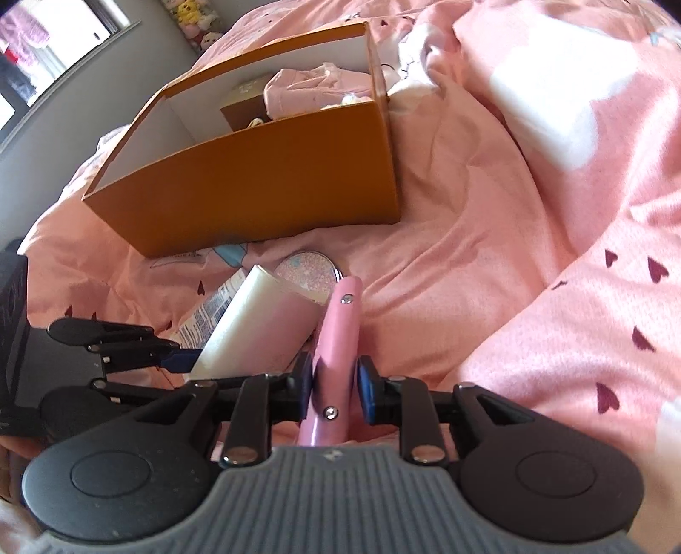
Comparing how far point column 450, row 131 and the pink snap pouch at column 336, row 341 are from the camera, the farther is point column 450, row 131.
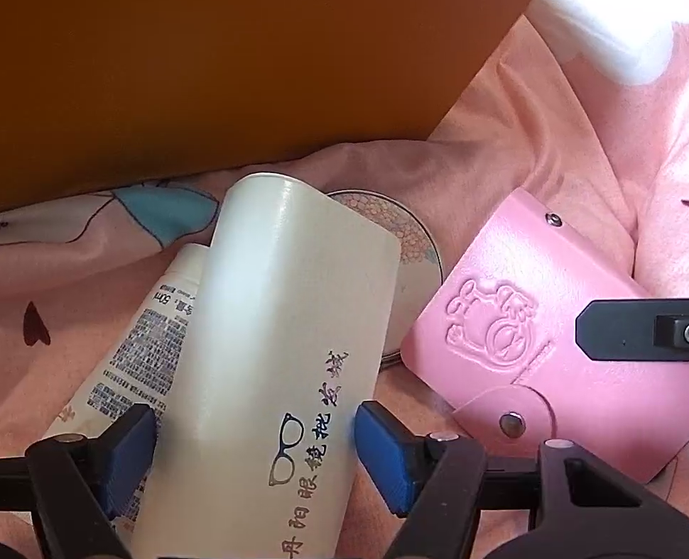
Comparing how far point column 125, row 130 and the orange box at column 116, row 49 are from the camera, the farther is point column 125, row 130.
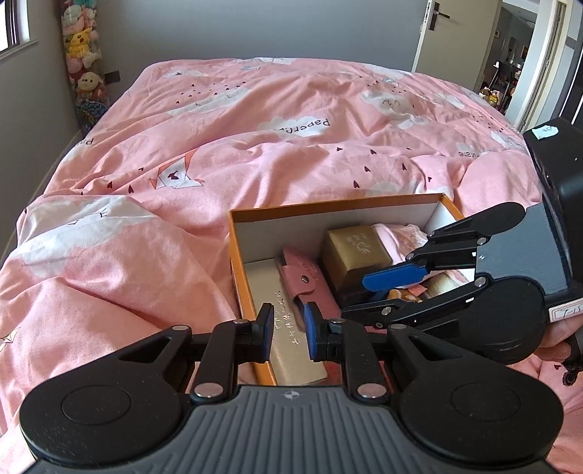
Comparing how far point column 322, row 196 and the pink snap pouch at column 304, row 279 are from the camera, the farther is point column 322, row 196.
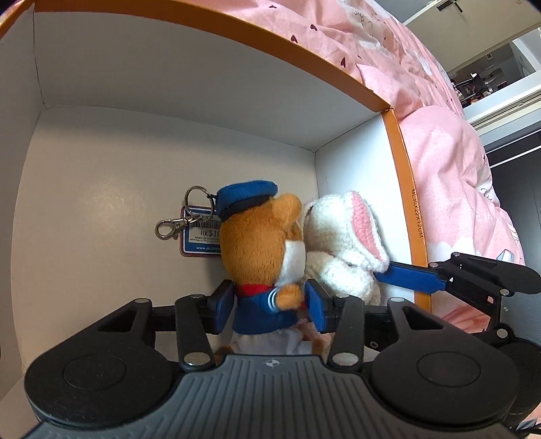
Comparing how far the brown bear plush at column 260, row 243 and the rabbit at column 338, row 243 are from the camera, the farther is the rabbit.
